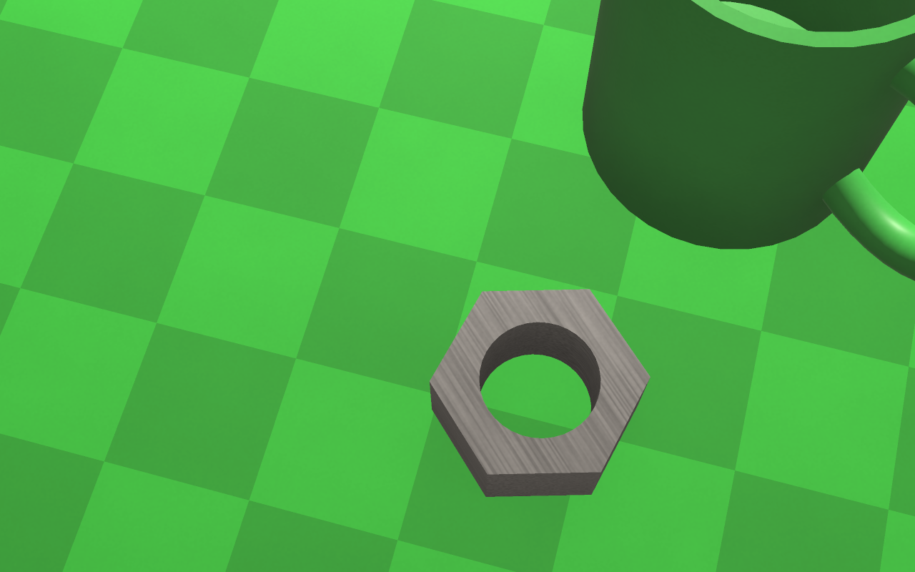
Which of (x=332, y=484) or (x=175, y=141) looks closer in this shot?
(x=332, y=484)

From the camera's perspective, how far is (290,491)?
26.7 cm

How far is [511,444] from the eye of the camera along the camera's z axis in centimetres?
24.9

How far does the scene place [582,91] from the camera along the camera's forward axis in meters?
0.302

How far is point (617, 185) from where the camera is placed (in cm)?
28.6

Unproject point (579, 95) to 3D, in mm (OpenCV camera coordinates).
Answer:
(29, -45, 302)

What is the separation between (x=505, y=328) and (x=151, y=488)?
0.082 metres

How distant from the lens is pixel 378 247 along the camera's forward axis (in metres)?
0.288

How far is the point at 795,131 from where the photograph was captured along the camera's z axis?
0.773 ft

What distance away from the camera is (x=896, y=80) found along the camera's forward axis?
8.83 inches

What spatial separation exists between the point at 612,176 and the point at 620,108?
0.090ft

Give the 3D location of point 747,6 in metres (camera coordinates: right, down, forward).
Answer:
(0.070, -0.068, 0.306)

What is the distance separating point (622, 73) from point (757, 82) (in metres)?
0.036

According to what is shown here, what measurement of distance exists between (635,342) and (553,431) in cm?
2.7

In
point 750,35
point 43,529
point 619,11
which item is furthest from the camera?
point 43,529

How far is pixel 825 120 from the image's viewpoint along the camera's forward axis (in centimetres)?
23.3

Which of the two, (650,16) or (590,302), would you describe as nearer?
(650,16)

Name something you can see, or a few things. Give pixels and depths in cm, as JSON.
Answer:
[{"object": "nut", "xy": [559, 337], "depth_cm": 26.5}]
